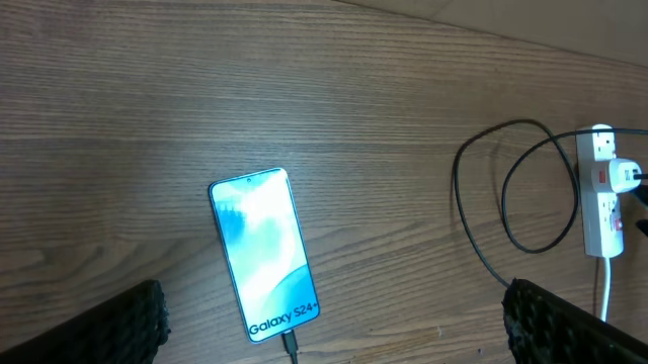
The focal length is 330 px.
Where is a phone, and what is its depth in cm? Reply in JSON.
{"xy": [253, 203], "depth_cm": 31.5}
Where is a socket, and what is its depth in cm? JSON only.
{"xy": [594, 145], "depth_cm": 50.2}
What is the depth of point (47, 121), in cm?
26.4
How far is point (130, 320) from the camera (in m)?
0.07
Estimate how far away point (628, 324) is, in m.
0.55
